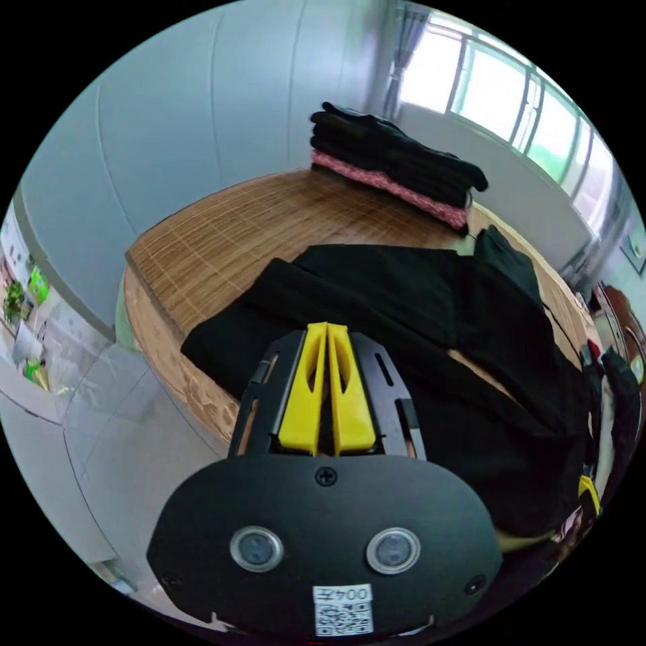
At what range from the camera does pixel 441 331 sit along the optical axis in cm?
25.9

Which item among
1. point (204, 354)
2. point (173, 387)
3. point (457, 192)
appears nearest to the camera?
point (204, 354)

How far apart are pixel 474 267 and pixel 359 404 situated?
409mm

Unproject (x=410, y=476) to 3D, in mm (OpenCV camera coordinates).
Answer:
(26, 45, 43)

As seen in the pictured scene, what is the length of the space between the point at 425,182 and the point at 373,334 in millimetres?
498

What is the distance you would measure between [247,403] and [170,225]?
0.451 meters

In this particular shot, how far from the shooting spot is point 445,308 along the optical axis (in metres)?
0.282

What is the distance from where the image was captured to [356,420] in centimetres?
6.7

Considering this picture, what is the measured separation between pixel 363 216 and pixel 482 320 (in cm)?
35.6

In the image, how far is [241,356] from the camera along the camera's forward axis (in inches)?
7.90

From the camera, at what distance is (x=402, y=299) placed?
27.4 cm

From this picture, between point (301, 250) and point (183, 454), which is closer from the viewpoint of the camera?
point (301, 250)

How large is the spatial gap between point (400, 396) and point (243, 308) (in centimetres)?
22.1

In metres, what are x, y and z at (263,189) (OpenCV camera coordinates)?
(-0.162, -0.368, 0.405)

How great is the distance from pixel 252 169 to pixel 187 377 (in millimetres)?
1306

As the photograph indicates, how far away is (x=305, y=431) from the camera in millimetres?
63

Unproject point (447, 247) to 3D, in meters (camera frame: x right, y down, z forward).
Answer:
(0.318, -0.211, 0.406)

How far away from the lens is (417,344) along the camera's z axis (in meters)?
0.236

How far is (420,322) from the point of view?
261 mm

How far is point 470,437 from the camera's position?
0.604ft

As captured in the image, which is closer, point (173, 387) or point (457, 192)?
point (173, 387)

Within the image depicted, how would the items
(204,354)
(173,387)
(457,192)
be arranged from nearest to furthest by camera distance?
(204,354) → (173,387) → (457,192)

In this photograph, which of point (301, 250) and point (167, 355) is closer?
point (167, 355)
